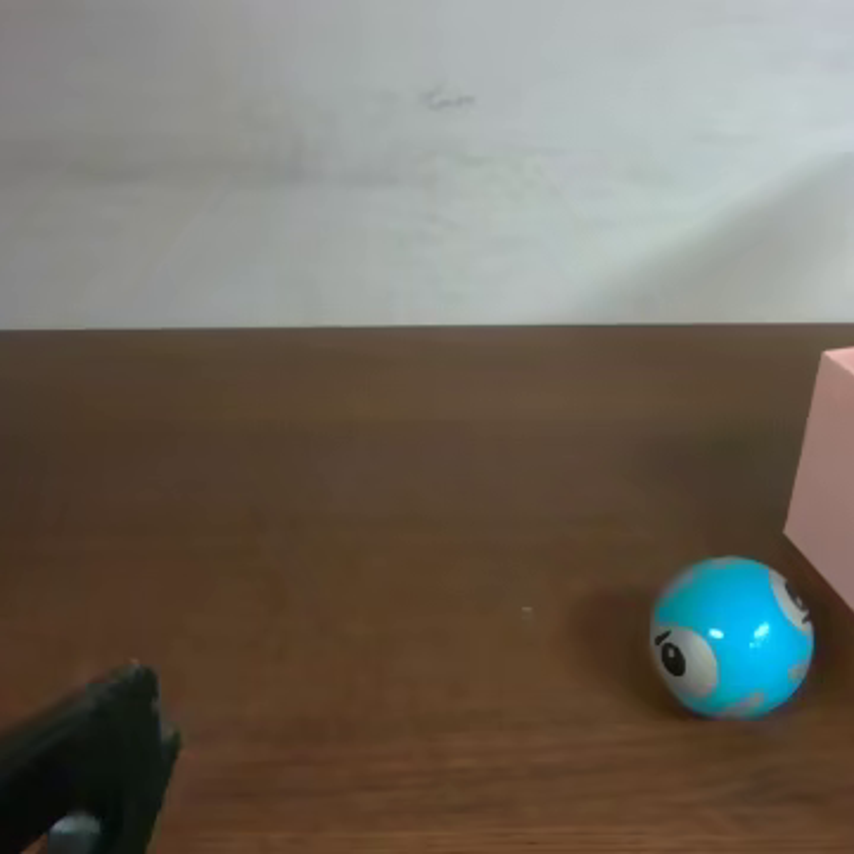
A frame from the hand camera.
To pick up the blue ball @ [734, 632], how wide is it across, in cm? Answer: 5.4 cm
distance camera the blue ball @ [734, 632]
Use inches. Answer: 10.4 in
